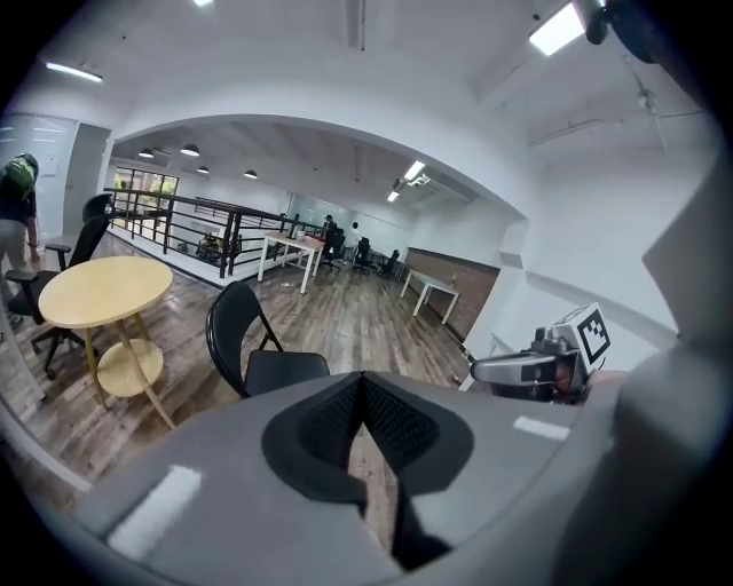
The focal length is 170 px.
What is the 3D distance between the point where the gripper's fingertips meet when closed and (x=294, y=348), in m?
1.53

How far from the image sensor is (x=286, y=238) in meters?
2.42

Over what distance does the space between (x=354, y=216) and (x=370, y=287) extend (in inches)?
110.59

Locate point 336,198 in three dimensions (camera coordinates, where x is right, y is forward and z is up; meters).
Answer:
(-0.873, 5.351, 3.040)

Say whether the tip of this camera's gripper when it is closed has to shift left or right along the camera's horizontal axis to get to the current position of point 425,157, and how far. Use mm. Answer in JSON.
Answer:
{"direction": "right", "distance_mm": 666}

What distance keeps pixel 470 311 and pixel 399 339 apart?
1545 mm

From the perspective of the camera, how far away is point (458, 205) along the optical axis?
12.669ft

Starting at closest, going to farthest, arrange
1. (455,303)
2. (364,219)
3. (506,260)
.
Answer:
1. (506,260)
2. (455,303)
3. (364,219)

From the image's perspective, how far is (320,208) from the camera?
549.1 cm

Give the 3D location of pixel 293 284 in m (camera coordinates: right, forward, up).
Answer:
(-1.150, 2.783, 0.080)

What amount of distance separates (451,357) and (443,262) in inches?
103.23

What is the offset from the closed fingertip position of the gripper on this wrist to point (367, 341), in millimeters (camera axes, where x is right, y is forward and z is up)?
(47, 1831, -554)

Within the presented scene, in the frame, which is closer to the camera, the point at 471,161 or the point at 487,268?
the point at 471,161

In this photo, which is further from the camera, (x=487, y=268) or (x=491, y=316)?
(x=487, y=268)

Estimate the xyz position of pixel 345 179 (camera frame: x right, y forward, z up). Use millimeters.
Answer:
(-572, 5237, 3727)

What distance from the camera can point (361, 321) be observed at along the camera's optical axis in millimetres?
2378

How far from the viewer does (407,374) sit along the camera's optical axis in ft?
5.21

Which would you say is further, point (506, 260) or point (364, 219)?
point (364, 219)

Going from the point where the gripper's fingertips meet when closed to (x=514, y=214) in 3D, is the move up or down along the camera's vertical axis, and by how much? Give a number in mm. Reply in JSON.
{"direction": "up", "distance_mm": 1032}

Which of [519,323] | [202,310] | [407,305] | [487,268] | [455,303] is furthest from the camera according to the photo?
[407,305]

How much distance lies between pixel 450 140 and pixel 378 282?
13.053 ft

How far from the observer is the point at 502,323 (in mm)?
1889

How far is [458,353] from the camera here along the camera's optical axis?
2.35 metres

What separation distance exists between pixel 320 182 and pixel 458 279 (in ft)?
17.12

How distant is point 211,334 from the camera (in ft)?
1.11

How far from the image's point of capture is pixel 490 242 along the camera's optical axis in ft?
8.40

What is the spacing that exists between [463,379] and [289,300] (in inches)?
94.87
